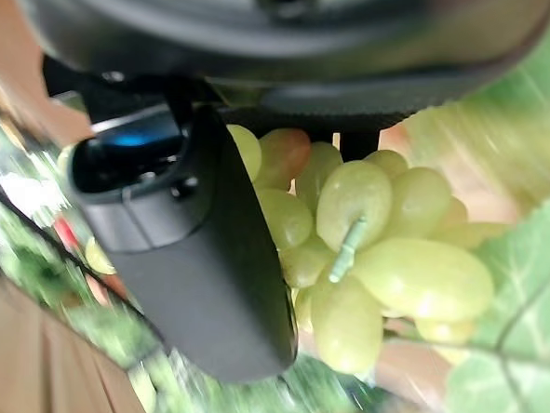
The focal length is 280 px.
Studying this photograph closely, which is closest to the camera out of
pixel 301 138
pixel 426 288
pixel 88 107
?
pixel 88 107

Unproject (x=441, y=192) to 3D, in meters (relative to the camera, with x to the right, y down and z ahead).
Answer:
(0.065, -0.006, 0.109)

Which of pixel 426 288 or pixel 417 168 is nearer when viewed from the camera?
pixel 426 288

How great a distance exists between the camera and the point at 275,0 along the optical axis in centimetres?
3.8

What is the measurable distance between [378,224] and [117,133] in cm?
7.9

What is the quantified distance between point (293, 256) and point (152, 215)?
0.058m

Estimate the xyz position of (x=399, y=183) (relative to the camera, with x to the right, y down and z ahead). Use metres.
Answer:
(0.050, -0.009, 0.112)

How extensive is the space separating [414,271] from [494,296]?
1.17 inches

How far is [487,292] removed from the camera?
0.086 meters

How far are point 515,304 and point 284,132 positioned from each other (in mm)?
100

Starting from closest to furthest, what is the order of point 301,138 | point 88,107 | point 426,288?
point 88,107, point 426,288, point 301,138

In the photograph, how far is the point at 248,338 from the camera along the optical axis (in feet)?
0.272

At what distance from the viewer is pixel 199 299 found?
6.7 cm

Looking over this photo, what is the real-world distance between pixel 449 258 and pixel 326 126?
6.4 cm

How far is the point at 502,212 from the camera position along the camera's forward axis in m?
0.198

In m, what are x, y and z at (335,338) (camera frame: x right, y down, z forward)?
(0.020, 0.043, 0.089)

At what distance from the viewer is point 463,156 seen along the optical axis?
0.175 m

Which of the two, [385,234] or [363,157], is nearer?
[385,234]

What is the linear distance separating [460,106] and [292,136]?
10.1 cm

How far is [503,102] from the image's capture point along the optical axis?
12.7 cm

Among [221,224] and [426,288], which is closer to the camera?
[221,224]

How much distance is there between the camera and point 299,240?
0.101 metres

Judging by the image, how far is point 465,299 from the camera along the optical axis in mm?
84
